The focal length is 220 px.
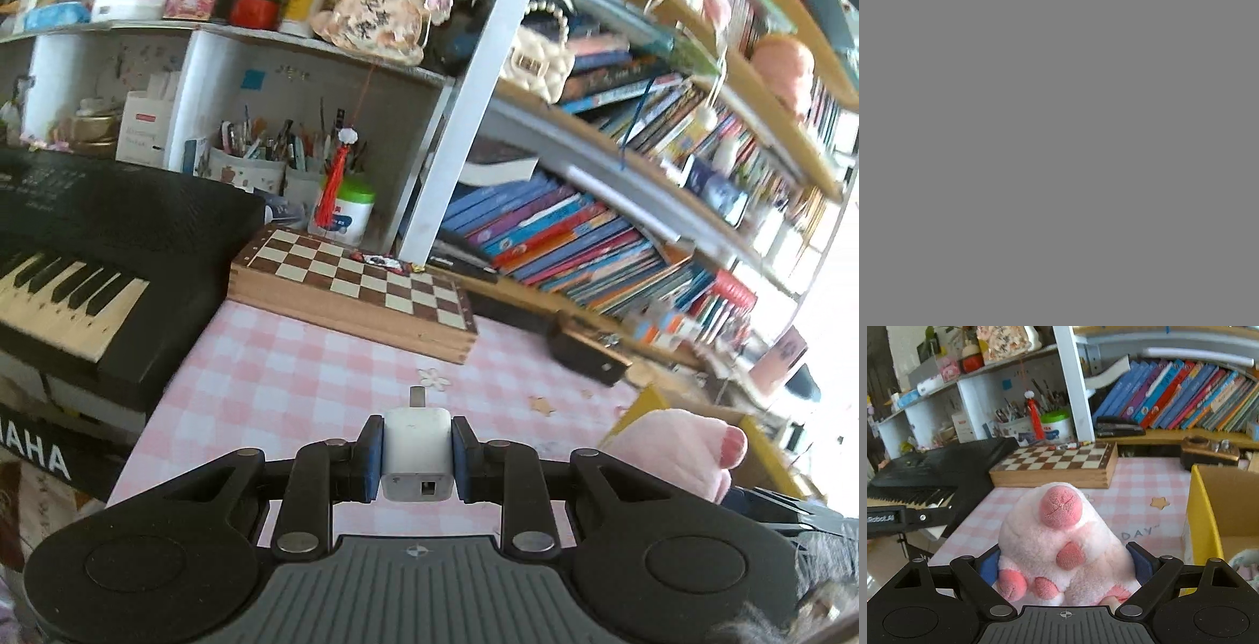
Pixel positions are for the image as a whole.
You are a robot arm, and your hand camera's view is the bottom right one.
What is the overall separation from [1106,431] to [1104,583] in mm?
507

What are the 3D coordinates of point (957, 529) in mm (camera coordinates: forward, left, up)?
(415, 218, -92)

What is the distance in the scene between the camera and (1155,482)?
41.8 cm

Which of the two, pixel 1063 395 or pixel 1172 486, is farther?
pixel 1063 395

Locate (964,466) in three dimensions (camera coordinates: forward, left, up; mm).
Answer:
(589, 281, 54)

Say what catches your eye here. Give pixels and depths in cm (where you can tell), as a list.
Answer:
- pink plush toy [1057, 543]: 9.9 cm
- round container [1256, 572]
- cardboard box [1245, 501]: 21.5 cm

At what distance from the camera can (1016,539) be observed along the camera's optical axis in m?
0.103

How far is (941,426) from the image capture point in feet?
3.254

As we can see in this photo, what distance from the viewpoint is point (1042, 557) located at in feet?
0.322

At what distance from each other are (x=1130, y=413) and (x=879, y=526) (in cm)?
58.0

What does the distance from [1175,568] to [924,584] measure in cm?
9.5

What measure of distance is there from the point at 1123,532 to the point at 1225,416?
17.70 inches

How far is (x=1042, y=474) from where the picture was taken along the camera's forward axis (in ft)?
1.530

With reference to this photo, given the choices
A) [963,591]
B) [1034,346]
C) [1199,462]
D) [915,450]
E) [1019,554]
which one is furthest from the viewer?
[915,450]

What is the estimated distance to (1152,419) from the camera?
541 mm

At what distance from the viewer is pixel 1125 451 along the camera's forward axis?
55.9 centimetres

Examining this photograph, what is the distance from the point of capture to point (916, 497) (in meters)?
0.567

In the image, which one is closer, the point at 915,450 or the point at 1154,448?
the point at 1154,448
